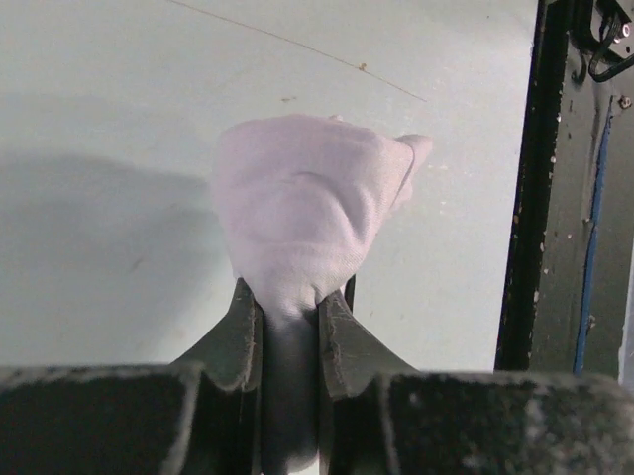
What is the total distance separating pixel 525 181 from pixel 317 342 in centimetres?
28.2

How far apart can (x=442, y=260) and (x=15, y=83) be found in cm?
24.0

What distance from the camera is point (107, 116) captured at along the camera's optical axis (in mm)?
177

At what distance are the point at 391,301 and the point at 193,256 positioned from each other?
0.120 meters

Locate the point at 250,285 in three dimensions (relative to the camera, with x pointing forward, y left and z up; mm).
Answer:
(116, 18, -13)

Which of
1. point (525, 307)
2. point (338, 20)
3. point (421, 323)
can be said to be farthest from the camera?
point (525, 307)

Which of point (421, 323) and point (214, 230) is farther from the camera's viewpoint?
point (421, 323)

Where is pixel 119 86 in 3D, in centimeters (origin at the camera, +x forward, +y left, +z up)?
(17.9, 8.5, 6.5)

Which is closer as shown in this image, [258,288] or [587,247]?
[258,288]

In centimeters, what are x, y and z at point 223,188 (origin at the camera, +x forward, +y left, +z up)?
(13.1, 2.9, 1.5)

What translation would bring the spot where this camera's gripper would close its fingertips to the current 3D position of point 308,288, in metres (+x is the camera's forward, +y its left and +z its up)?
(-0.037, -0.005, 0.006)

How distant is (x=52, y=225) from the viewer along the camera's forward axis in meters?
0.167

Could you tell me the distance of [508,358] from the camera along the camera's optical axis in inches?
12.22

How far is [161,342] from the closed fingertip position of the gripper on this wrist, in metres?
0.080

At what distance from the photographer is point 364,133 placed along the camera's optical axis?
0.122 m

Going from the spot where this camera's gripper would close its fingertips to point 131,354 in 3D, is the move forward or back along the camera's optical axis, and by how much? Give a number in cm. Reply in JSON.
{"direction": "forward", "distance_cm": 3.4}

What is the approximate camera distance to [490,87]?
29.4cm

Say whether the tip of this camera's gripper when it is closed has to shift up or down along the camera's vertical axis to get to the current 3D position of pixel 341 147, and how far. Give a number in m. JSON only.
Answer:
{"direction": "up", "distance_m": 0.044}

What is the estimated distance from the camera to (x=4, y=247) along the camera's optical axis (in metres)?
0.159

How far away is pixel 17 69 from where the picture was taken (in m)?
0.161

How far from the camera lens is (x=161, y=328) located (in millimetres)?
189

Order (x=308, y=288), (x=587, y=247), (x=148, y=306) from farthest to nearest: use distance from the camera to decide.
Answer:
(x=587, y=247) > (x=148, y=306) > (x=308, y=288)

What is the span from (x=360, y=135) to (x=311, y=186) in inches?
0.80

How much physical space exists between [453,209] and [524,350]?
0.126 meters

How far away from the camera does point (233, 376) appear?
7.0 cm

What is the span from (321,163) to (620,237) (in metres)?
0.360

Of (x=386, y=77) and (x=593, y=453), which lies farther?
(x=386, y=77)
